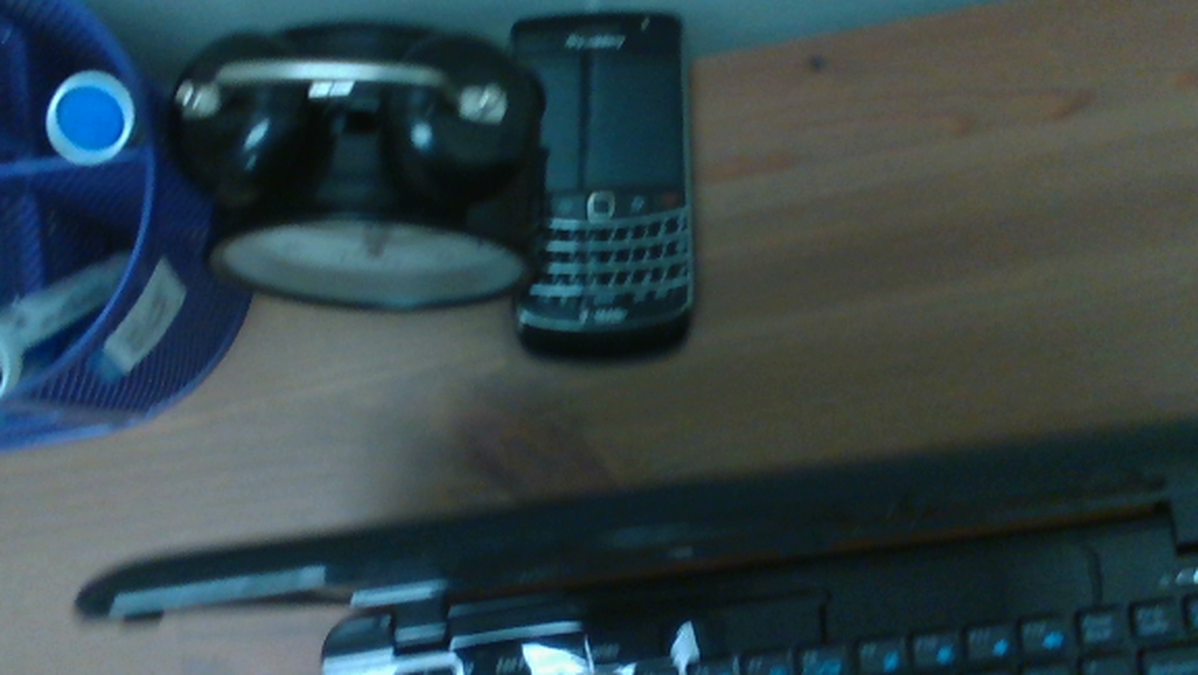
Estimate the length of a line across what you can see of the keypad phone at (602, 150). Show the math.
Real size ≈ 10.9 cm
Edge pixels: (600, 13), (607, 349)
Apparent size = √((607 - 600)² + (349 - 13)²) = 336 px
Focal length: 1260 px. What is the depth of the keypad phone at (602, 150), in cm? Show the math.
Depth = focal length × real size / apparent size = 1260 × 10.9 / 336 = 40.9 cm
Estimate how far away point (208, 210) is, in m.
0.341
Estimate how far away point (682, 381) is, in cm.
40.2
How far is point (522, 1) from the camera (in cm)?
42.2
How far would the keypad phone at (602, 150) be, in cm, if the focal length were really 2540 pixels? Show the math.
Depth = focal length × real size / apparent size = 2540 × 10.9 / 336 = 82.4 cm
